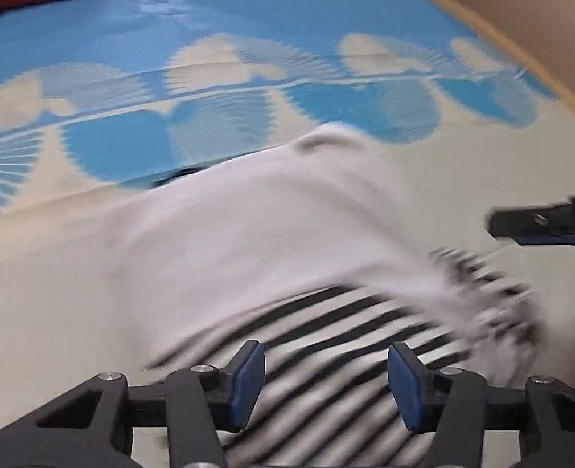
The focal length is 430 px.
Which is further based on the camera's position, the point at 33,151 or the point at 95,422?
the point at 33,151

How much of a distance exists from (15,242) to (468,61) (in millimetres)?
819

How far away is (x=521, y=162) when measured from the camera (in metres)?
0.554

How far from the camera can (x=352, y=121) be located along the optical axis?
20.62 inches

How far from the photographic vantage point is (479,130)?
0.579m

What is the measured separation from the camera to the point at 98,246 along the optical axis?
0.343 metres

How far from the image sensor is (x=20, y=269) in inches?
12.39

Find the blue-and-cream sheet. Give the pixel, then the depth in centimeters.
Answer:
[250, 0], 72.5 centimeters

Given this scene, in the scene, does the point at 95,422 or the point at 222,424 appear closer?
the point at 95,422

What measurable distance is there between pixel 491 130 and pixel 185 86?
0.455 metres

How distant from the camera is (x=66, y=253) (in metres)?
0.333

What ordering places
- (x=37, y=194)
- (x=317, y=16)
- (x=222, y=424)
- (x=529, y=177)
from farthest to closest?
(x=317, y=16) → (x=529, y=177) → (x=37, y=194) → (x=222, y=424)

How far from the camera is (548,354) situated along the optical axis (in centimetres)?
35.6

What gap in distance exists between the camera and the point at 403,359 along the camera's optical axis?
0.117m

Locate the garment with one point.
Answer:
(250, 234)

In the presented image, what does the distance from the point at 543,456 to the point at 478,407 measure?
0.022 meters

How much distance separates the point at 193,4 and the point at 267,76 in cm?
28.5

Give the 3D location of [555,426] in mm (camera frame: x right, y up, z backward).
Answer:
(51, -37, -62)

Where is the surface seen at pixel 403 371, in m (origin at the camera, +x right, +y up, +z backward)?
(0.033, -0.040, -0.114)
